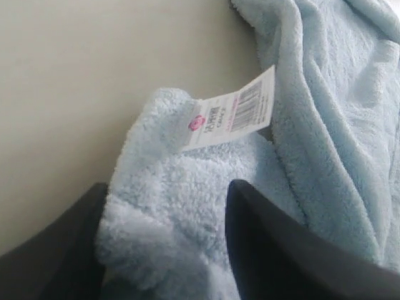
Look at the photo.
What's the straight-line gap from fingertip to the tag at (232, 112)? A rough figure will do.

0.05 meters

